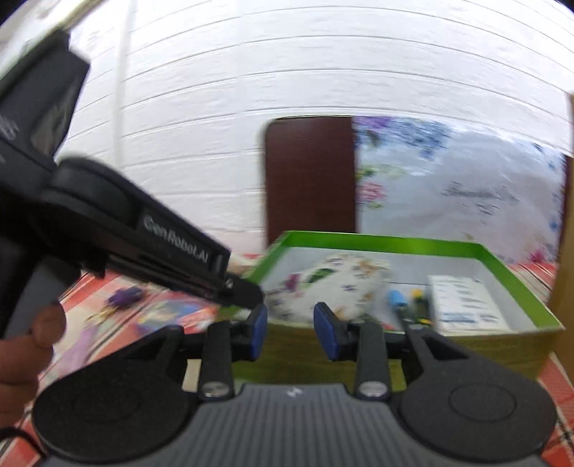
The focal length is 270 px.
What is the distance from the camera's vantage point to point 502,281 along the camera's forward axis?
0.806 ft

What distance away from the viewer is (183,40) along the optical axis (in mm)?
415

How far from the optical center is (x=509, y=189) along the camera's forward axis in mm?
375

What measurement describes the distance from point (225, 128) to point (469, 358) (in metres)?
0.509

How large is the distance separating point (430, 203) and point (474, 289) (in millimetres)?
217

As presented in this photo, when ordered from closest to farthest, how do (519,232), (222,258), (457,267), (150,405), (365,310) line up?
(150,405)
(222,258)
(365,310)
(457,267)
(519,232)

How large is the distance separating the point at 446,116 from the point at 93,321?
62.4 centimetres

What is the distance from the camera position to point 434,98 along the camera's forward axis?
37.9cm

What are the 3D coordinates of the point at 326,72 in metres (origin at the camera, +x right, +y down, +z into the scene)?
(0.059, -0.313, 0.401)

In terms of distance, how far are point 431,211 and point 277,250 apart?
29.1 cm

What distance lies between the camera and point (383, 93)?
1.295 feet

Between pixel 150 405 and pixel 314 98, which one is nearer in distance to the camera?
pixel 150 405

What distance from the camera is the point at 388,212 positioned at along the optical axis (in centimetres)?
43.1

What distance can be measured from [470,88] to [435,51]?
96mm

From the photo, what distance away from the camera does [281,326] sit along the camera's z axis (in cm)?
15.7

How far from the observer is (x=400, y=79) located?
380 mm

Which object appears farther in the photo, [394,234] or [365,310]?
[394,234]

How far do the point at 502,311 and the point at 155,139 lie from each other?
65.6 cm

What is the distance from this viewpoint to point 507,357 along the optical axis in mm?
128

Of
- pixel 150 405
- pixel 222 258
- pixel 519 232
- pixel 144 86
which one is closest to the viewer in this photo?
pixel 150 405

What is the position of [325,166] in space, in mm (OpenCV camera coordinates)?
(54, -136, 431)

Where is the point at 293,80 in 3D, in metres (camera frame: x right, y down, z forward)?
(0.002, -0.302, 0.415)

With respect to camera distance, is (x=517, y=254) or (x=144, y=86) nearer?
(x=517, y=254)
